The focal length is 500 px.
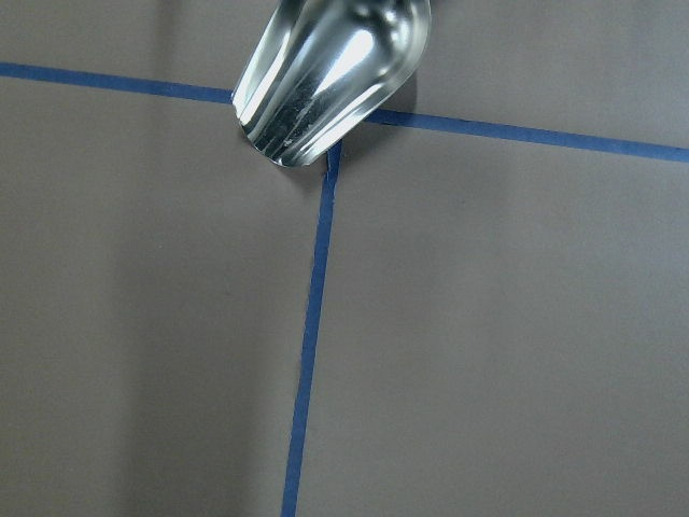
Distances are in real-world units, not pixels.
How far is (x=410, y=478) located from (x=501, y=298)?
143 millimetres

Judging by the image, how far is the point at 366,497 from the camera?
35.2 cm

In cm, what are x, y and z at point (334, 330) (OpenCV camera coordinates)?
(-0.8, 5.2, 35.4)

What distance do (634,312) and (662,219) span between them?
0.231 feet

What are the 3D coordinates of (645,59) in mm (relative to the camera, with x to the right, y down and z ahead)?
(216, -142, 358)

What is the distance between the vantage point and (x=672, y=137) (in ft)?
1.18

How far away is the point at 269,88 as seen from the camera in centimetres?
33.8

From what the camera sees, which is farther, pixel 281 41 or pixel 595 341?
pixel 595 341

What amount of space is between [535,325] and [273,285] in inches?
7.43

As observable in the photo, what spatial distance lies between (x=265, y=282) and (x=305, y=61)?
0.502 feet

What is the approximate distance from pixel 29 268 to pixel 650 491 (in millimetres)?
471

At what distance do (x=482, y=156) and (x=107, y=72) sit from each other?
0.27m

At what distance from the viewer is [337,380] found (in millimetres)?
354

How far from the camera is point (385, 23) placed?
33.3 centimetres

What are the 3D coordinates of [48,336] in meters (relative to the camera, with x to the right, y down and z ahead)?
(-0.210, 0.056, 0.351)

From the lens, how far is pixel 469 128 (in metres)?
0.36

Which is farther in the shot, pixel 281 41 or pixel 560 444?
pixel 560 444

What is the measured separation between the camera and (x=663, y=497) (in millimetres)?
355

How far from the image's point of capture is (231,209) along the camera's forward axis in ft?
1.16

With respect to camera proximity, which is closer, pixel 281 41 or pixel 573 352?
pixel 281 41

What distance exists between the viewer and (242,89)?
34.4 centimetres
